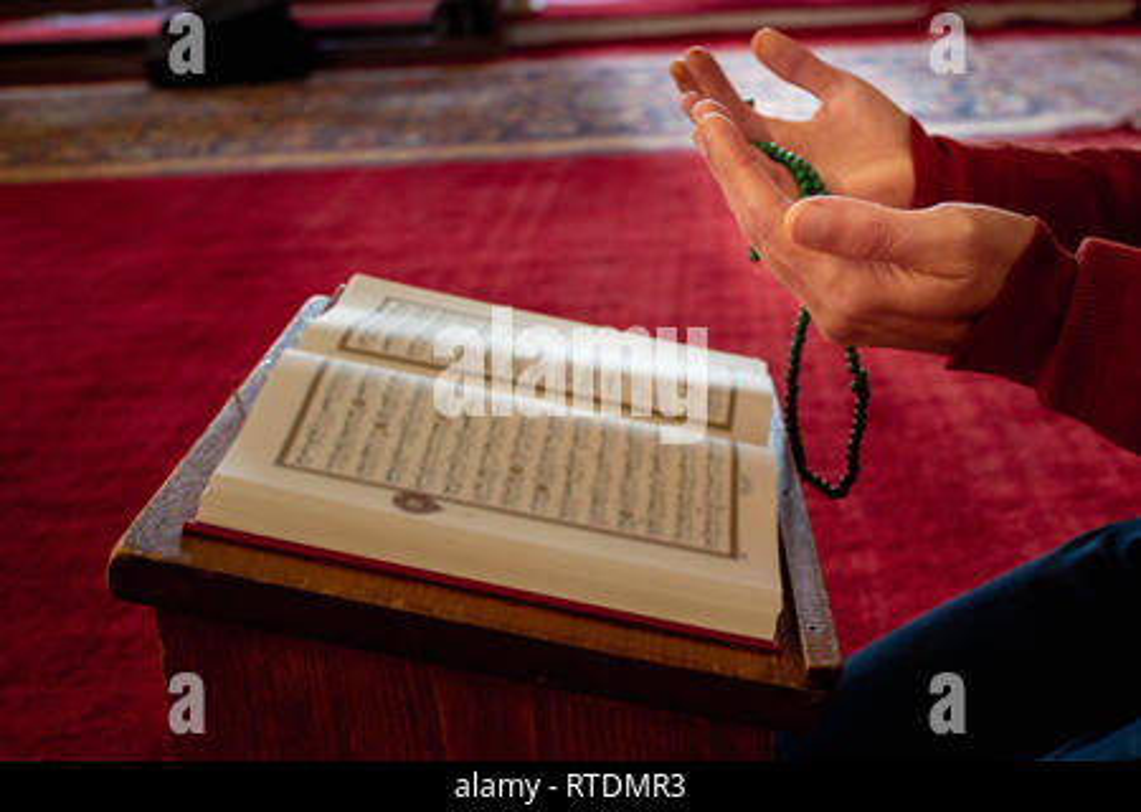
real distance the open book at (513, 460) to the beaded string at (797, 348) ... 205 millimeters
more remote of the beaded string and the open book ... The beaded string
the beaded string est. width ... 34 millimeters
